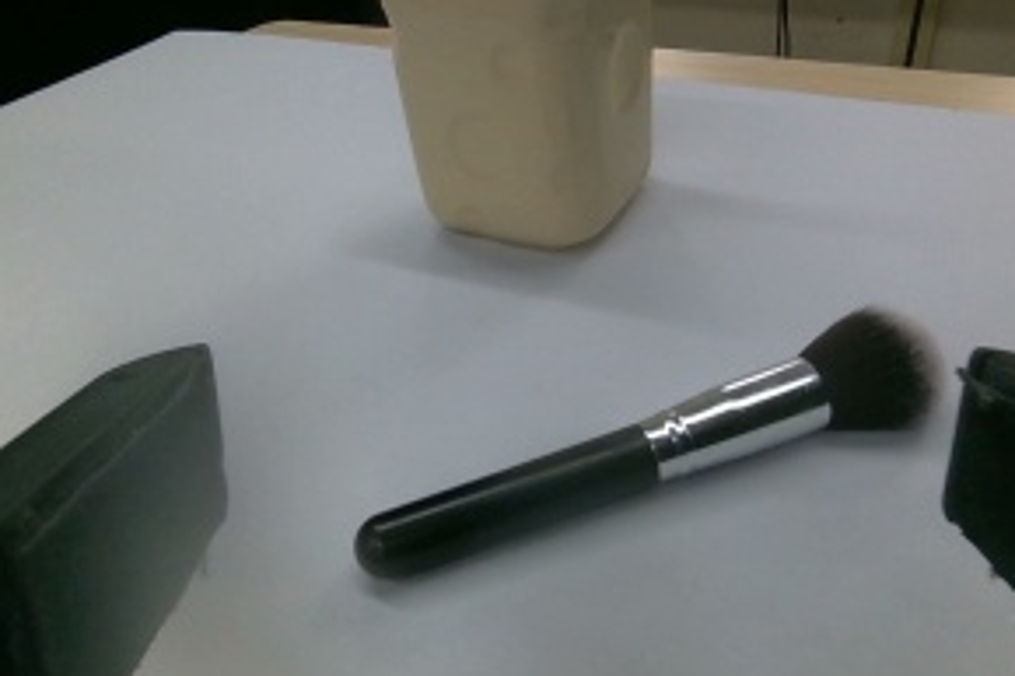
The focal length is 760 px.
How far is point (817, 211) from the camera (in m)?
0.301
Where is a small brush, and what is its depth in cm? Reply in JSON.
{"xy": [855, 383], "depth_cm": 20.3}
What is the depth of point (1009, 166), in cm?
30.9
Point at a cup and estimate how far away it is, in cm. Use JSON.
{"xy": [516, 1], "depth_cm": 23.8}
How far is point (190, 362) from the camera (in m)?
0.084
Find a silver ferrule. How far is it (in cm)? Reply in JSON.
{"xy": [757, 411], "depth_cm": 20.3}
